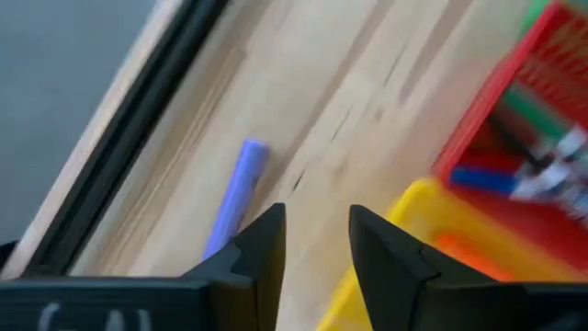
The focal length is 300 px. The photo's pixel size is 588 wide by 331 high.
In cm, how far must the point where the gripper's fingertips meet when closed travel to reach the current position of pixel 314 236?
10.1

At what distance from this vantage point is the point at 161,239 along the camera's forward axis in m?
0.213

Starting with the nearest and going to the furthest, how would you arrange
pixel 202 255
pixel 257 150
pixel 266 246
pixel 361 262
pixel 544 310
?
pixel 544 310
pixel 266 246
pixel 361 262
pixel 257 150
pixel 202 255

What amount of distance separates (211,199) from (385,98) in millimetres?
138

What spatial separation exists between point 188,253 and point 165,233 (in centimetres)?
2.2

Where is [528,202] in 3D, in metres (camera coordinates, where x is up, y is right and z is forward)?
(-0.022, 0.149, 0.189)

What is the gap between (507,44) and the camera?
192mm

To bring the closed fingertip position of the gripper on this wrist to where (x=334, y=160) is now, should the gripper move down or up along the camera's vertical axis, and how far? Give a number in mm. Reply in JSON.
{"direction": "up", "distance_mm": 24}

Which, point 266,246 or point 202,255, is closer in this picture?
point 266,246

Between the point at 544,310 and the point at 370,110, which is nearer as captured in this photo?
the point at 544,310

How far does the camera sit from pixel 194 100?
207mm

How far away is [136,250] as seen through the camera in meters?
0.215

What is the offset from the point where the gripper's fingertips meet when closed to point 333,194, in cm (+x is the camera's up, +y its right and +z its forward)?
(0.1, 1.5, 9.4)

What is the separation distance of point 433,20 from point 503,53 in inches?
1.98

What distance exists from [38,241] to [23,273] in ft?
0.085

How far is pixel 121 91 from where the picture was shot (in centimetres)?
19.4

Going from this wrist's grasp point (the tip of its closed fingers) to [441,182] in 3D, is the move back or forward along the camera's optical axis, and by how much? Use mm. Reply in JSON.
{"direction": "forward", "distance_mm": 31}

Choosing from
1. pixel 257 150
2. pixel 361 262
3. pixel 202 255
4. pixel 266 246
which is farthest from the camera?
pixel 202 255

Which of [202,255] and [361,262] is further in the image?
[202,255]

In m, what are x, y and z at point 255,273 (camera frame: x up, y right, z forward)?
(-0.021, -0.008, 0.060)

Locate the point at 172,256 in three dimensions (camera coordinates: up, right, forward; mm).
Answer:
(-63, -89, 213)

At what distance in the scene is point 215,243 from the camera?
7.66 inches

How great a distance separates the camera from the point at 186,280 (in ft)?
0.117

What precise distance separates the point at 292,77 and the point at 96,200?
0.528 ft

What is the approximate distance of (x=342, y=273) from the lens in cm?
20.6

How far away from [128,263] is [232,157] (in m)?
0.110

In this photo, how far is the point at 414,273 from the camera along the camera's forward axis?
2.45 inches
